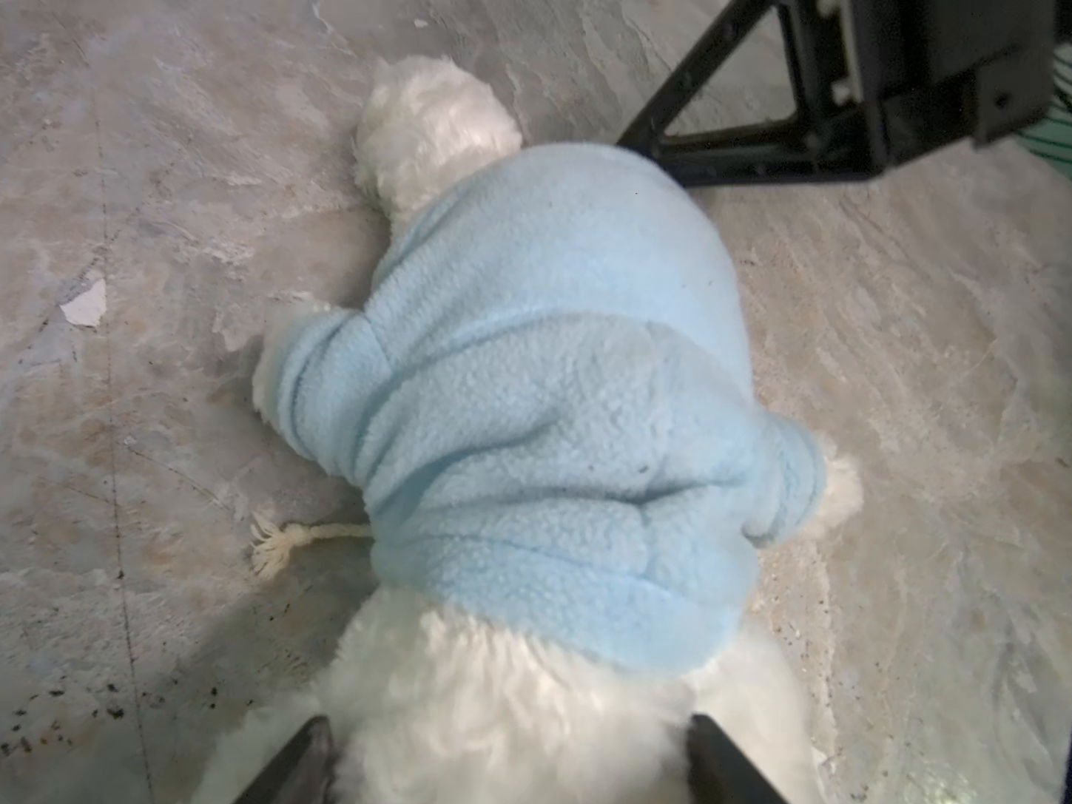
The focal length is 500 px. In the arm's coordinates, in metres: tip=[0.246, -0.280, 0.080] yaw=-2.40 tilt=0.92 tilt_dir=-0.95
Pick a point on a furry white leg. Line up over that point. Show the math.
Furry white leg: pixel (437, 127)
Going straight down, the gripper lands at: (494, 745)
Gap right in the picture ≈ -0.019 m
Gap up in the picture ≈ 0.183 m
Picture right, in the arm's axes = (cos(yaw), sin(yaw)) = (cos(-2.40), sin(-2.40)) = (-0.737, -0.675)
Picture up, in the arm's axes = (-sin(yaw), cos(yaw)) = (0.675, -0.737)
Move = gap right × picture right + gap up × picture up = -0.019 × (-0.737, -0.675) + 0.183 × (0.675, -0.737) = (0.138, -0.122) m
Target = tip + move = (0.246, -0.280) + (0.138, -0.122) = (0.384, -0.402) m
Distance to move = √(0.138² + (-0.122)²) = 0.184 m
Lined up before the move (within 0.02 m)? 0.184 ≥ 0.02, so no
